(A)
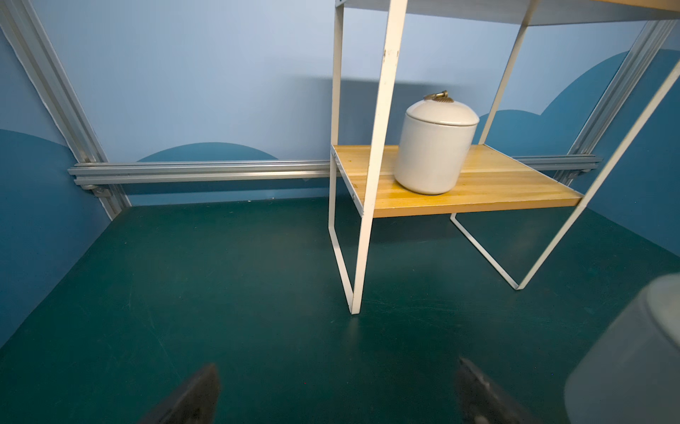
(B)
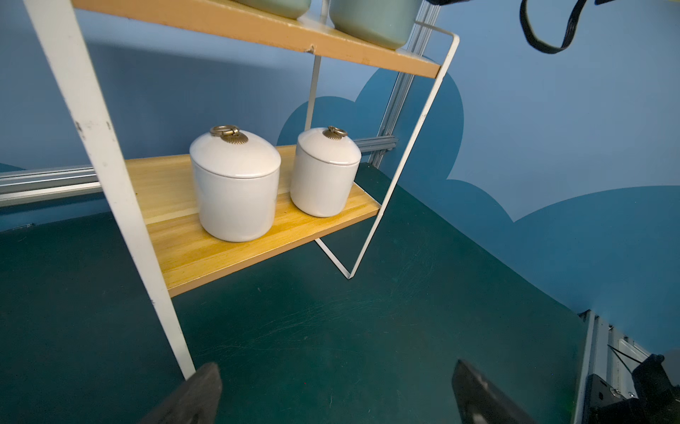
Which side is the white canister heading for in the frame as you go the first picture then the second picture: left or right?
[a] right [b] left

b

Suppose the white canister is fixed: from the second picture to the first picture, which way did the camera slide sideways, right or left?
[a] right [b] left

b

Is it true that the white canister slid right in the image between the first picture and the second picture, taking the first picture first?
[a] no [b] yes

a

